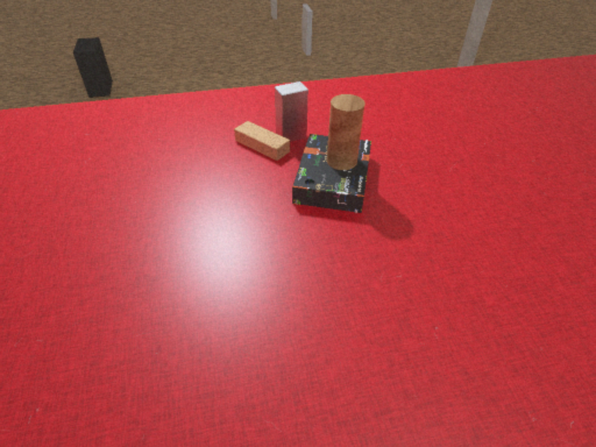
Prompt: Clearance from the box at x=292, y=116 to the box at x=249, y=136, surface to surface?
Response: 0.7 centimetres.

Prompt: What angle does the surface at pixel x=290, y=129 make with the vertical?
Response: 0°.

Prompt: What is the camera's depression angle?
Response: 44°.

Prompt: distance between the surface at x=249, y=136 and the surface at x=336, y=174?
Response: 11.9 centimetres.

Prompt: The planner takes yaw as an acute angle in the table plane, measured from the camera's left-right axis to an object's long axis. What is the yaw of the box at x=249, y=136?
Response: 38°.

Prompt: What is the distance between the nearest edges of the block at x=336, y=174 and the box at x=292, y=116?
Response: 2.3 centimetres.

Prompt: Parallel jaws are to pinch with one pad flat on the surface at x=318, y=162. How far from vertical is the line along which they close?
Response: 0°.

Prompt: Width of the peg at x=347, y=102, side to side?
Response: 3.1 centimetres.

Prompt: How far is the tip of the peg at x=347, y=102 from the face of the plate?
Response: 6.5 centimetres.

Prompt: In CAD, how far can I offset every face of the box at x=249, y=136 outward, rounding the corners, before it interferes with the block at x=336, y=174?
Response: 2.0 centimetres.

